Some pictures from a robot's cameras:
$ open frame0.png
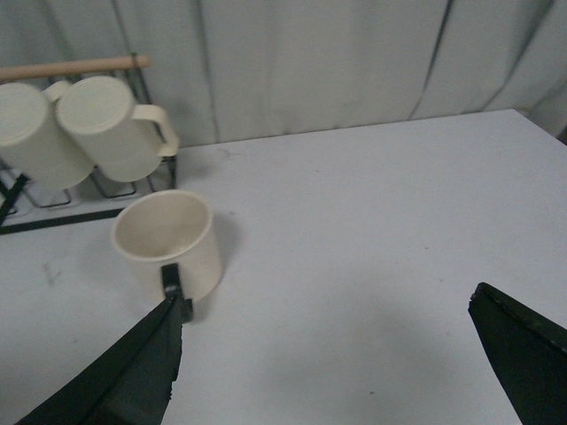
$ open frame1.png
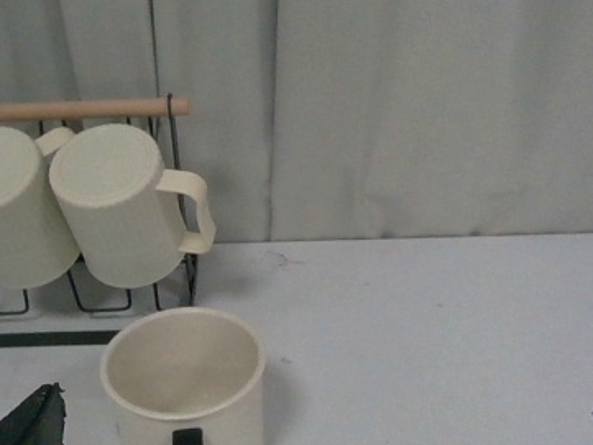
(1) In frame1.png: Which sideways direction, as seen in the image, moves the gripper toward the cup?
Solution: left
